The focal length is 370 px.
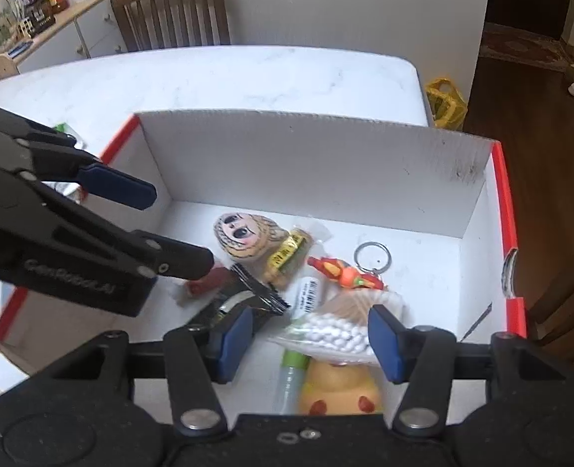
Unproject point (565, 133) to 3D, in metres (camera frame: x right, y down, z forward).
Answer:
(1.375, -0.493, 1.411)

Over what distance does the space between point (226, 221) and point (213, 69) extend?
0.333 metres

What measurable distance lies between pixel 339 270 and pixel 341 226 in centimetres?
6.6

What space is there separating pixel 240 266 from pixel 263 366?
0.075m

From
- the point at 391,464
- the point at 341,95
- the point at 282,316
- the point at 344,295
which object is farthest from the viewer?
the point at 341,95

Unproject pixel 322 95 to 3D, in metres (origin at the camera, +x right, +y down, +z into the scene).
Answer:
(0.043, -0.171, 0.437)

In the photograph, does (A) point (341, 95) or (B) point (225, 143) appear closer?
(B) point (225, 143)

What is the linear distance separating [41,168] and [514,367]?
0.692 feet

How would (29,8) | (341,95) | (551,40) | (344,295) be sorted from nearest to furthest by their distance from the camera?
(344,295) → (341,95) → (29,8) → (551,40)

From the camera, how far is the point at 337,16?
106.8 centimetres

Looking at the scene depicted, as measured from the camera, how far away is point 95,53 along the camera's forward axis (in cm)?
103.6

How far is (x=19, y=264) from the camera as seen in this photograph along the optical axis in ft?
0.316

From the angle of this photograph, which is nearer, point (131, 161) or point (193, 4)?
point (131, 161)

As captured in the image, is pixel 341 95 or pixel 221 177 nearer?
pixel 221 177

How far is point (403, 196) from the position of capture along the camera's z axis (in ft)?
0.883

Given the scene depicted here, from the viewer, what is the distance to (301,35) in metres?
1.151

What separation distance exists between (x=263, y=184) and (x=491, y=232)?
0.590 ft

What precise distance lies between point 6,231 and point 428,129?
0.228m

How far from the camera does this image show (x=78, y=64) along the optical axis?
25.21 inches

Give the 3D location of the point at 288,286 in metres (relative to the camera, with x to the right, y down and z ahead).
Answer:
(0.001, 0.040, 0.282)

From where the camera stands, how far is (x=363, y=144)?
244 mm

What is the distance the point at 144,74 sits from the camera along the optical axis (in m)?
0.545

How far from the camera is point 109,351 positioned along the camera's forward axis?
78 millimetres
